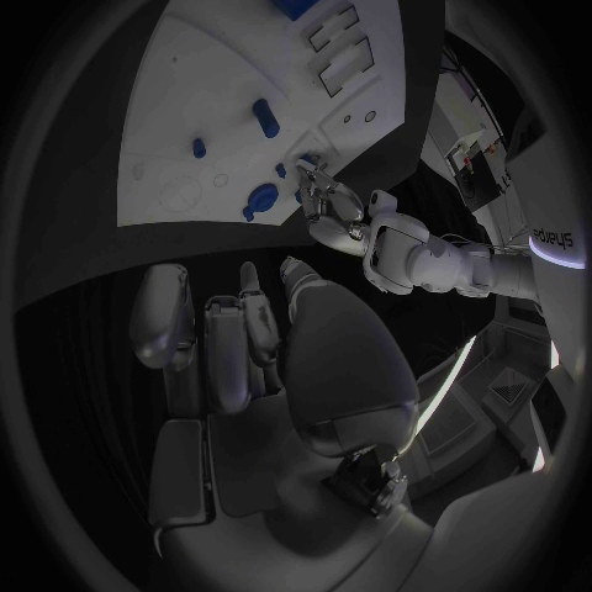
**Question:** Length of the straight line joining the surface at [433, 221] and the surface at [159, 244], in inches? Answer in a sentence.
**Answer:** The distance separating the surface at [433, 221] and the surface at [159, 244] is roughly 60.4 inches.

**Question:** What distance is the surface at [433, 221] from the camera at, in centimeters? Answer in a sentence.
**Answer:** The estimated depth of the surface at [433, 221] from the camera is 93.1 centimeters.

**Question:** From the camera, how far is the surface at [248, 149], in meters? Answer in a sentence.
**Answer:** The depth of the surface at [248, 149] is 0.175 meters.

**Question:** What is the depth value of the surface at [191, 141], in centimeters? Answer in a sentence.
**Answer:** Seen from the camera, the surface at [191, 141] lies at a depth of 12.4 centimeters.

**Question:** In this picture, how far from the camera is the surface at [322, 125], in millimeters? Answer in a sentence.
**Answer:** The surface at [322, 125] is at a depth of 194 millimeters.

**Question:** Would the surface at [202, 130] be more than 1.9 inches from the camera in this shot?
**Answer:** yes

